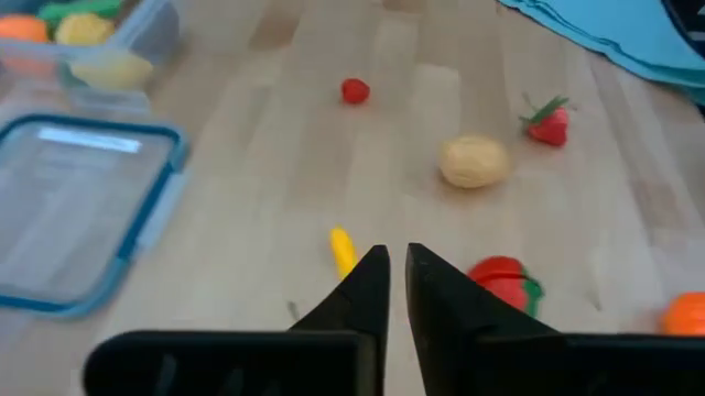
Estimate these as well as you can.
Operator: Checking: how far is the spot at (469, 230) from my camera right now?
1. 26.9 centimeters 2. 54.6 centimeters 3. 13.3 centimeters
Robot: 1.
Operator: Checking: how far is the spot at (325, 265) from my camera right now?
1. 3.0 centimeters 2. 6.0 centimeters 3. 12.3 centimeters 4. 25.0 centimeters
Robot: 4.
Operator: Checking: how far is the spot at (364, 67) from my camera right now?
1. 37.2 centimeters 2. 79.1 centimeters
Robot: 1.
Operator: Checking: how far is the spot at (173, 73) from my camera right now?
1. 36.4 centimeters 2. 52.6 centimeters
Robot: 1.
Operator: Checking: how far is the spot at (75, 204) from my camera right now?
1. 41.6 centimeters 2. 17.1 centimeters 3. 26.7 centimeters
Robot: 3.
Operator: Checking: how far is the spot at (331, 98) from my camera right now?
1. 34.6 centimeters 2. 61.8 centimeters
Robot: 1.
